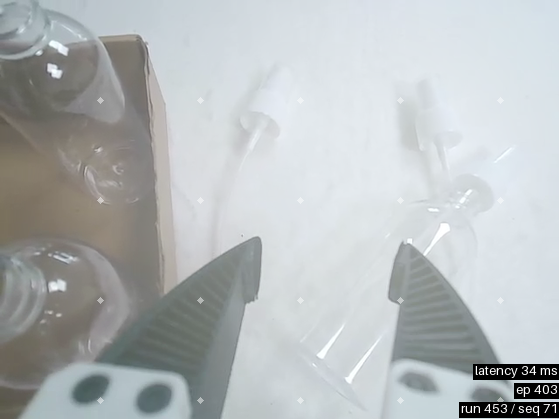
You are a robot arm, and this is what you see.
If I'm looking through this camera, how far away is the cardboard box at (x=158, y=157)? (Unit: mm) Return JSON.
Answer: {"result_mm": 182}
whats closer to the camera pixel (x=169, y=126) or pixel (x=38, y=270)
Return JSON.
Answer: {"result": "pixel (x=38, y=270)"}
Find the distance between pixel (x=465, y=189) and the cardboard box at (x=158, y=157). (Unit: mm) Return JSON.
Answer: {"result_mm": 166}
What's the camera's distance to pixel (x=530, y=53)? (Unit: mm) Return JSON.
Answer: {"result_mm": 291}
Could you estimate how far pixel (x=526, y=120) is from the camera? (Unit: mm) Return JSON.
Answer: {"result_mm": 263}
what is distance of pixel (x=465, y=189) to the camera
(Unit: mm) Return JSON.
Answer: {"result_mm": 225}
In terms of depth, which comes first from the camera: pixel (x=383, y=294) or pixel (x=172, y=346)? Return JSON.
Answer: {"result": "pixel (x=172, y=346)"}
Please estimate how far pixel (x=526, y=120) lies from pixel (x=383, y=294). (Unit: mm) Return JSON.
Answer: {"result_mm": 159}
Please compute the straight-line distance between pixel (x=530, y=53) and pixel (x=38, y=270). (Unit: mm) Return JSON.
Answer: {"result_mm": 334}
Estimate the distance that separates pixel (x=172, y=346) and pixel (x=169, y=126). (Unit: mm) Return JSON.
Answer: {"result_mm": 182}
